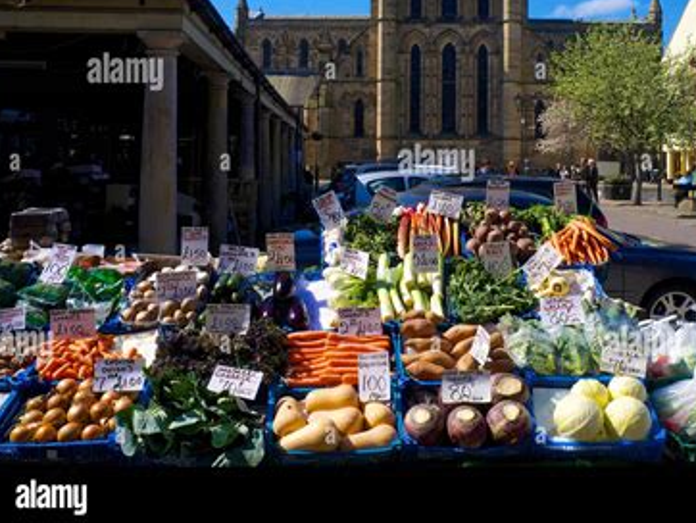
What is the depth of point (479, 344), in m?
4.574
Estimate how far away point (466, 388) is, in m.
4.160
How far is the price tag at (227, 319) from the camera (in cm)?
489.8
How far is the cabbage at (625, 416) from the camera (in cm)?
405.1
